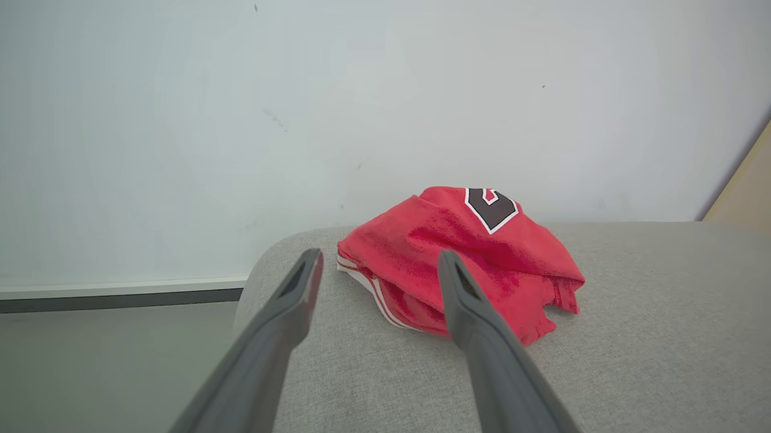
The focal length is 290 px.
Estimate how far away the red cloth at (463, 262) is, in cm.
25.1
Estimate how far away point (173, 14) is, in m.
0.409
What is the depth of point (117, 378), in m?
0.523
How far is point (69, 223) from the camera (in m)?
0.529
